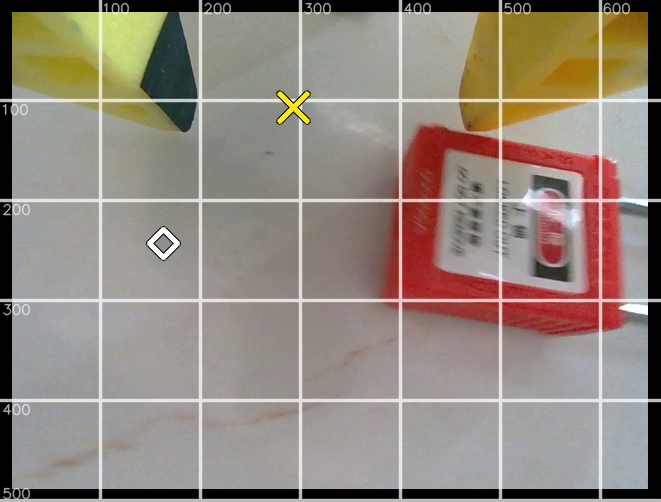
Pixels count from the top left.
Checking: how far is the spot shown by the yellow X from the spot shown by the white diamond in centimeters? 5.0 centimetres
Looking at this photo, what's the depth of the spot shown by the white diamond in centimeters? 9.4 centimetres
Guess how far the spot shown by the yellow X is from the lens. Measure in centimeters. 10.7 centimetres
